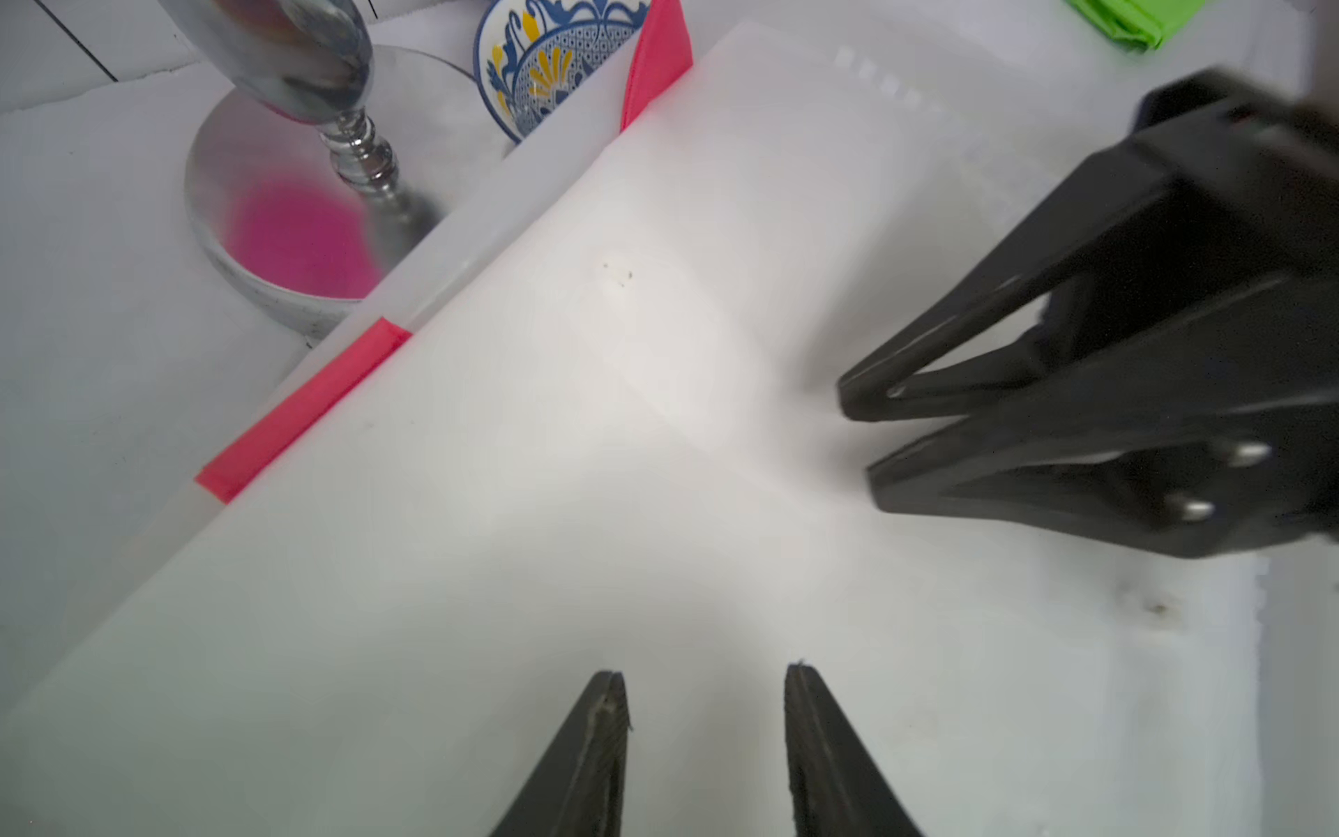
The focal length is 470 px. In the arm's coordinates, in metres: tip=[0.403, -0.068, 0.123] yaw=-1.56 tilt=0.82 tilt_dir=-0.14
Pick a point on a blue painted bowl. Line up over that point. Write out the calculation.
Blue painted bowl: pixel (551, 65)
Where the gripper would land: (667, 662)
Error right in the image ≈ -0.054 m
Error up in the image ≈ 0.246 m
Image right, in the arm's axes = (cos(yaw), sin(yaw)) = (cos(-1.56), sin(-1.56)) = (0.011, -1.000)
Image up, in the arm's axes = (-sin(yaw), cos(yaw)) = (1.000, 0.011)
Move = error right × image right + error up × image up = -0.054 × (0.011, -1.000) + 0.246 × (1.000, 0.011) = (0.245, 0.057) m
Target = tip + move = (0.403, -0.068) + (0.245, 0.057) = (0.648, -0.011) m
Distance to move = √(0.245² + 0.057²) = 0.252 m
Lined up already (within 0.02 m)? 0.252 ≥ 0.02, so no
